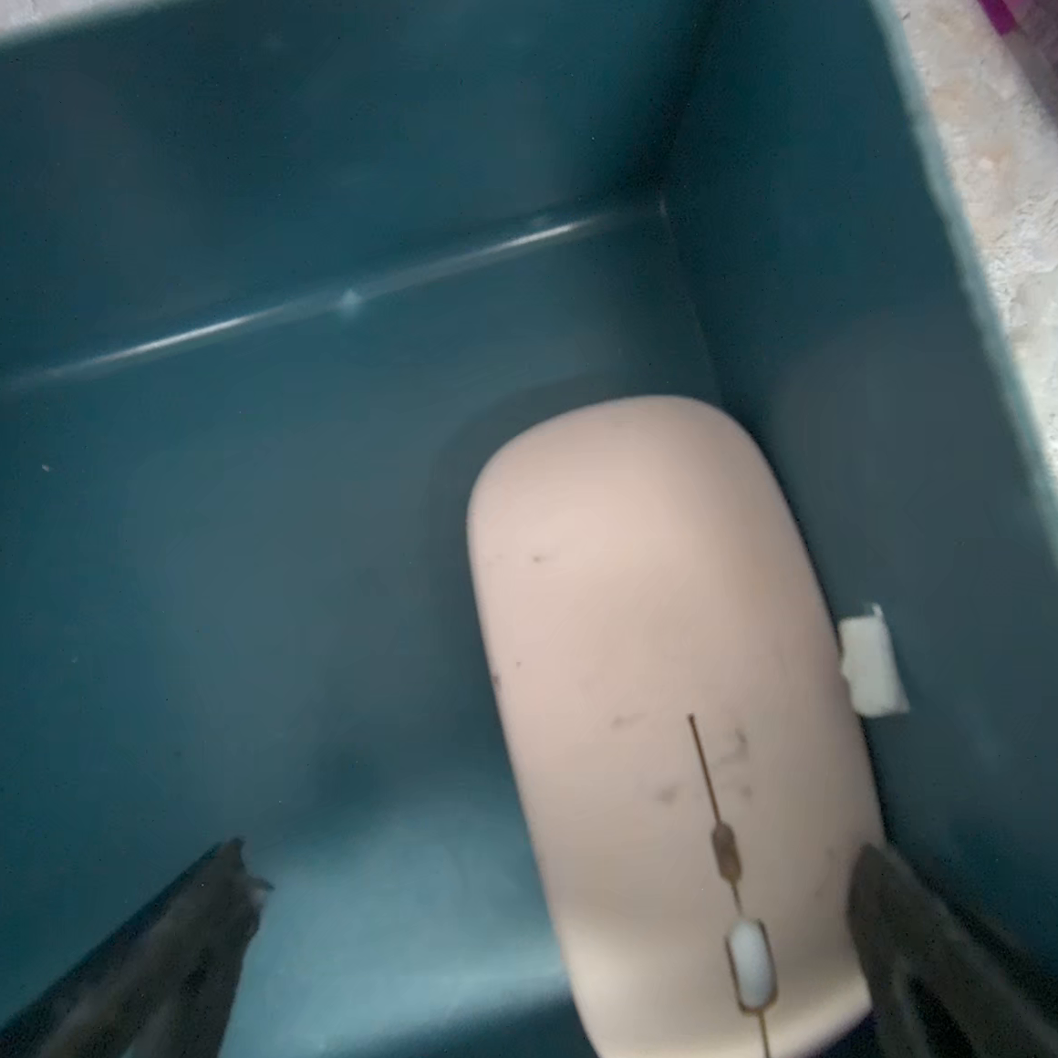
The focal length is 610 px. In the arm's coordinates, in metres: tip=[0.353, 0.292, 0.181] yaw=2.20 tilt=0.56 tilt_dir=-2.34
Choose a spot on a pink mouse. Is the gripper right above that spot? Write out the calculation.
Pink mouse: pixel (666, 724)
Where the gripper would land: (572, 865)
Gap right in the image ≈ 0.015 m
Gap up in the image ≈ 0.022 m
Image right, in the arm's axes = (cos(yaw), sin(yaw)) = (cos(2.20), sin(2.20)) = (-0.589, 0.808)
Image up, in the arm's axes = (-sin(yaw), cos(yaw)) = (-0.808, -0.589)
Move = gap right × image right + gap up × image up = 0.015 × (-0.589, 0.808) + 0.022 × (-0.808, -0.589) = (-0.027, -0.001) m
Goal = tip + move = (0.353, 0.292) + (-0.027, -0.001) = (0.326, 0.291) m
Distance to move = √((-0.027)² + (-0.001)²) = 0.027 m
Lined up (within 0.02 m)? 0.027 ≥ 0.02, so no
